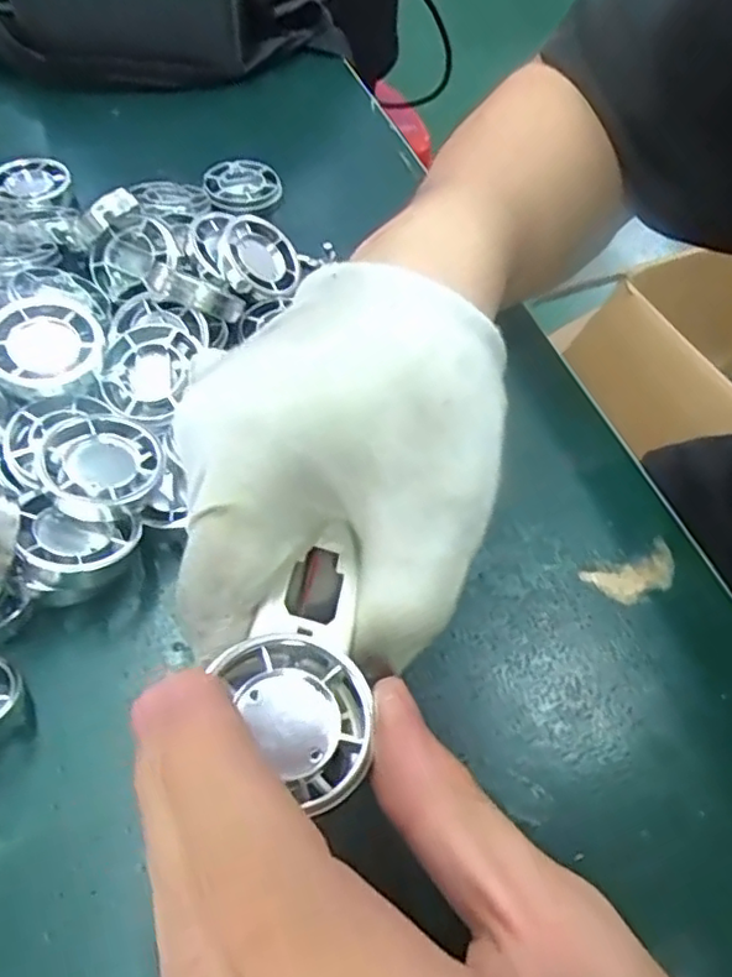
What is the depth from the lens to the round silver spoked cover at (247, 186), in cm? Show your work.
Opposite edges: (202, 185), (282, 185)
Physical size parallel to the image plane ≈ 4.2 cm
Size in pixels = 282 - 202 = 80 px
Focal length ≈ 730 px
Depth = focal length · physical size / size in pixels = 730 · 4.2 / 80 = 38.3 cm
